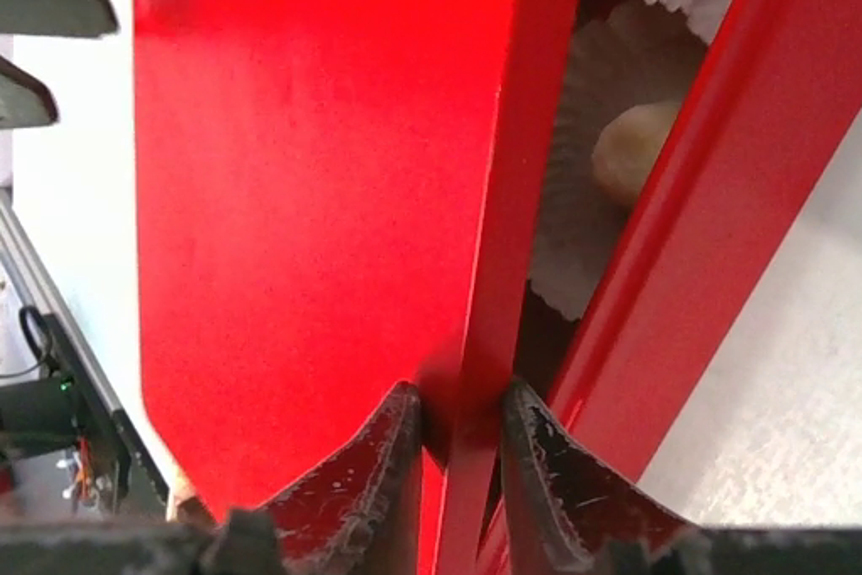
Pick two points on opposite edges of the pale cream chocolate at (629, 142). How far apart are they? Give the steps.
True span ≈ 2.4 cm
Edge pixels: (606, 192), (649, 103)
Span in pixels = sqrt((649 - 606)^2 + (192 - 103)^2) = 99 px
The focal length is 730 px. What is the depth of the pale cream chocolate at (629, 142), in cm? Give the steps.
Depth = focal length * true span / span in pixels = 730 * 2.4 / 99 = 17.7 cm
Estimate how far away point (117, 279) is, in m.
0.518
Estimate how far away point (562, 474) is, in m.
0.094
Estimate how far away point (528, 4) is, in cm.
11.0
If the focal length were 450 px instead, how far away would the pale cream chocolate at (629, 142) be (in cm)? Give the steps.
Depth = focal length * true span / span in pixels = 450 * 2.4 / 99 = 10.9 cm
